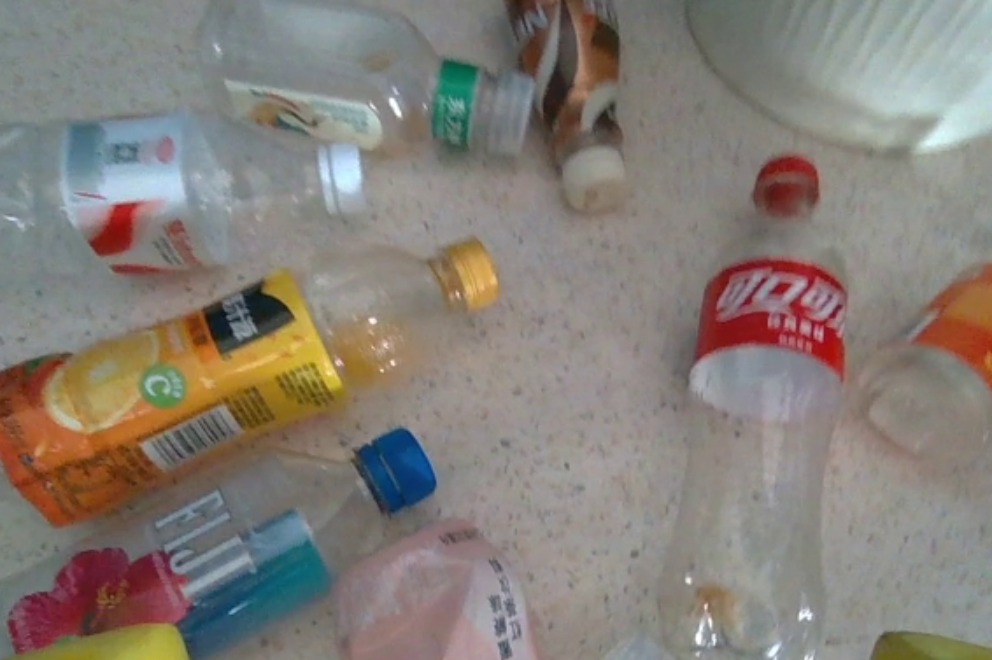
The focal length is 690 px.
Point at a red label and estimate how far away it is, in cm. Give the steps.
Location: (786, 303)
Edges: (703, 305), (844, 322)
Apparent span = sqrt((844 - 703)^2 + (322 - 305)^2) = 142 px
True span ≈ 5.7 cm
Depth = focal length * true span / apparent span = 690 * 5.7 / 142 = 27.7 cm
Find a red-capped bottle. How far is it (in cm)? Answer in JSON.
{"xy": [744, 575], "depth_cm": 26.5}
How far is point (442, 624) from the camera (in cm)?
21.6
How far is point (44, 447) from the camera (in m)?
0.24
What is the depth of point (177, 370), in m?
0.25
